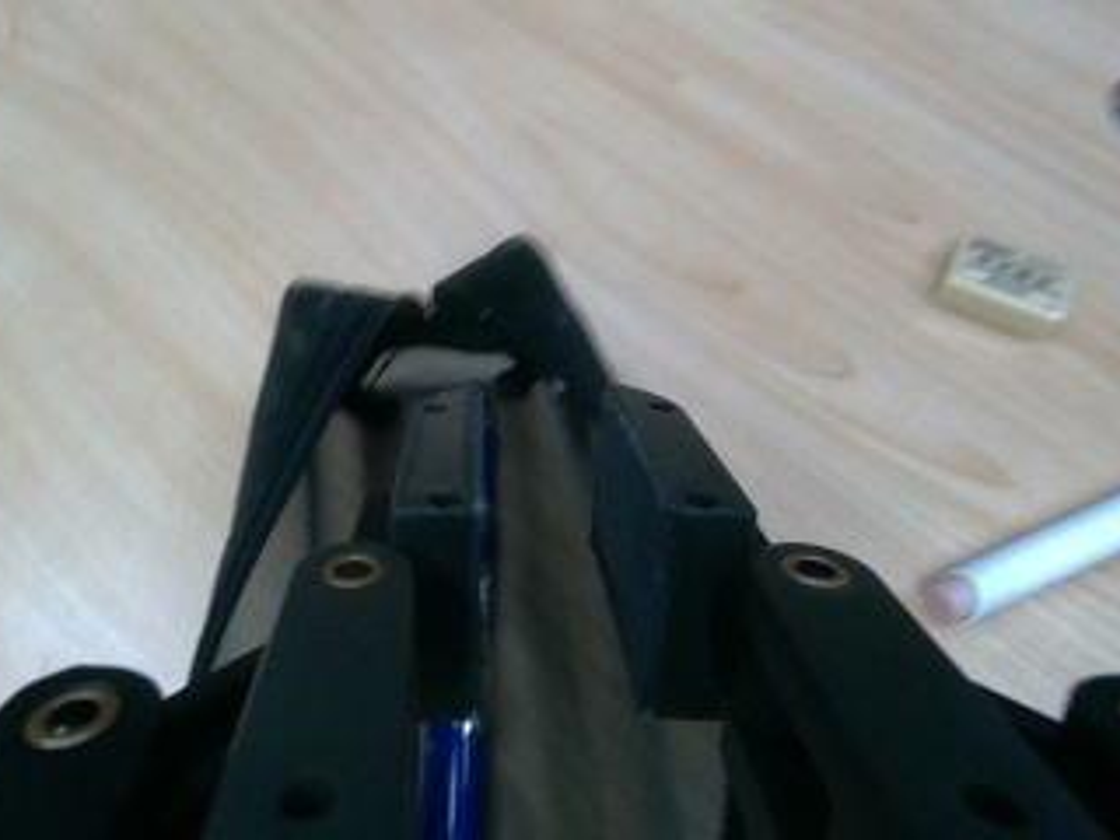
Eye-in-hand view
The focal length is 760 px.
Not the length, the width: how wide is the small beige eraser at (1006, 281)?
2.3 centimetres
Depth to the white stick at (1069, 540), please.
19.2 centimetres
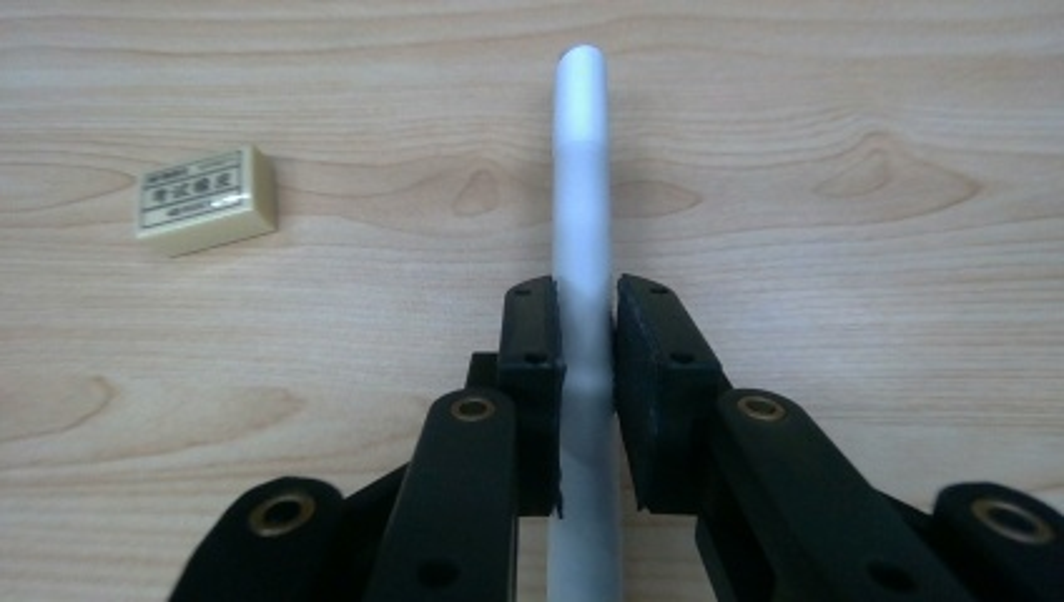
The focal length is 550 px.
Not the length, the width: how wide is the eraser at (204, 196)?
2.3 centimetres
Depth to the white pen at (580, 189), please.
10.6 centimetres
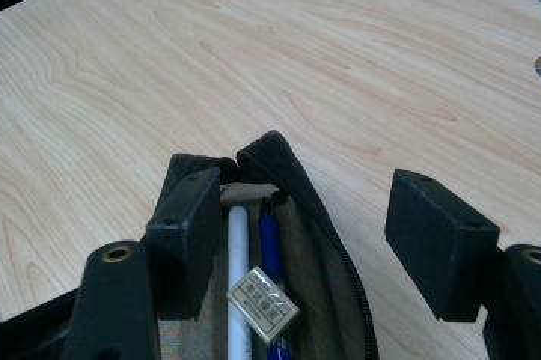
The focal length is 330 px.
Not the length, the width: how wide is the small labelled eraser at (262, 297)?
2.3 centimetres
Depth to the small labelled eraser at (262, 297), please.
16.8 centimetres
